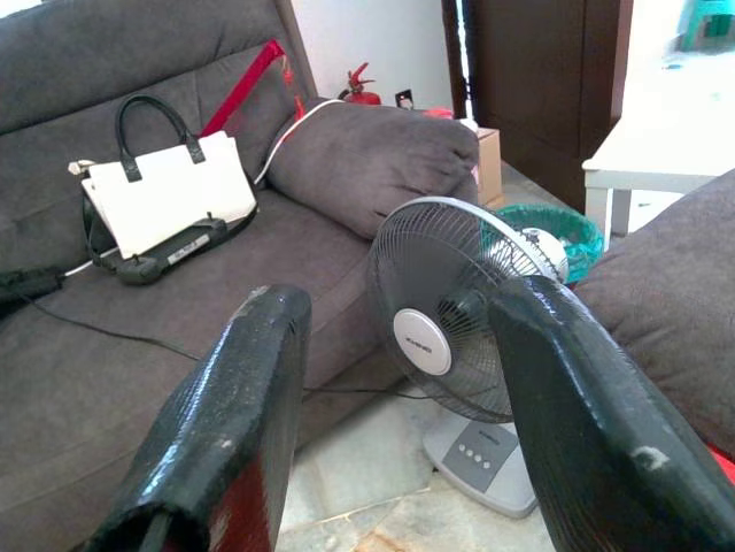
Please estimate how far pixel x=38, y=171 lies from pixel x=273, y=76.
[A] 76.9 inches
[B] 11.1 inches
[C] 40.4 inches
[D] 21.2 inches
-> D
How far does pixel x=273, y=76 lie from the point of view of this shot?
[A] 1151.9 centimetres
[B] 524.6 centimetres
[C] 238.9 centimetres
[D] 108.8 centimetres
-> D
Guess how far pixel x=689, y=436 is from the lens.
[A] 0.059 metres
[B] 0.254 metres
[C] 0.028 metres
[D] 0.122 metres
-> A
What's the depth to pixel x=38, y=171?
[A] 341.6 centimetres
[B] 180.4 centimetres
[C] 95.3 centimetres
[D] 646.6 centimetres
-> C
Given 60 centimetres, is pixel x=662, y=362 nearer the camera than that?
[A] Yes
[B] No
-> A
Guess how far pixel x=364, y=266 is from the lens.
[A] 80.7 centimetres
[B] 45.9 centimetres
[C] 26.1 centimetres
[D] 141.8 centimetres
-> A
